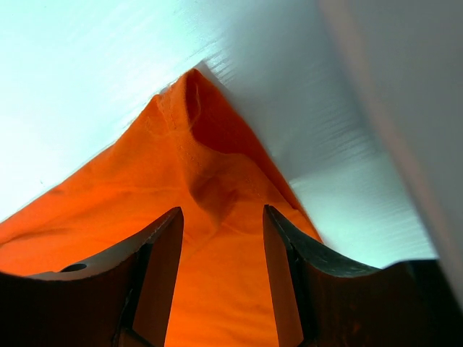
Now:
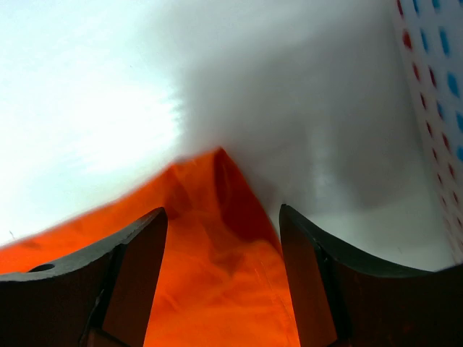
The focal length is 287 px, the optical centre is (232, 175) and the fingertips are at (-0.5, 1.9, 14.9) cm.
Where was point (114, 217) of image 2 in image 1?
[115, 156]
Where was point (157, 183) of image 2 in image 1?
[145, 117]
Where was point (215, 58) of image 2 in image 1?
out of view
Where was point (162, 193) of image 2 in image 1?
[151, 127]
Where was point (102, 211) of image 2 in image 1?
[104, 152]
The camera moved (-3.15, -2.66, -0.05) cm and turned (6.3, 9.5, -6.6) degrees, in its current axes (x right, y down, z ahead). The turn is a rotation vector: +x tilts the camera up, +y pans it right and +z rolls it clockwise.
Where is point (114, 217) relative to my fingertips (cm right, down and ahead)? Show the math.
Same point in image 1: (115, 156)
Lens distortion: small
Corrected for the turn = (115, 156) rotated by (-6.3, -9.5, 6.6) degrees = (57, 170)
Disparity in x = 57 - 114 = -57 px
Pixels from centre = 57 - 232 = -175 px
Depth = (focal length · move right - pixels from centre · move ahead) / disparity = (287 · (-3.15) - (-175) · (-0.05)) / (-57) = (-904.05 - 8.75) / (-57) = -912.8 / (-57) = 16.0 cm
Right of the camera = (x - centre x) · depth / focal length = (114 - 232) · 16.0 / 287 = -6.6 cm
Down from the camera = (y - centre y) · depth / focal length = (217 - 175) · 16.0 / 287 = 2.3 cm
Offset = (right, down, depth) - fingertips = (-6.6, 2.3, 16.0) - (-0.5, 1.9, 14.9) = (-6.1, 0.4, 1.1) cm
Is that point where the fingertips would close? no
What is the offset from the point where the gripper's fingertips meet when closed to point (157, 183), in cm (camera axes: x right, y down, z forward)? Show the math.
Same point in image 1: (145, 117)
Lens distortion: small
Corrected for the turn = (145, 117) rotated by (-6.3, -9.5, 6.6) degrees = (98, 134)
Disparity in x = 98 - 157 = -59 px
Pixels from centre = 98 - 232 = -134 px
Depth = (focal length · move right - pixels from centre · move ahead) / disparity = (287 · (-3.15) - (-134) · (-0.05)) / (-59) = (-904.05 - 6.7) / (-59) = -910.75 / (-59) = 15.4 cm
Right of the camera = (x - centre x) · depth / focal length = (157 - 232) · 15.4 / 287 = -4.0 cm
Down from the camera = (y - centre y) · depth / focal length = (183 - 175) · 15.4 / 287 = 0.4 cm
Offset = (right, down, depth) - fingertips = (-4.0, 0.4, 15.4) - (-0.5, 1.9, 14.9) = (-3.5, -1.5, 0.5) cm
Is that point where the fingertips would close? maybe
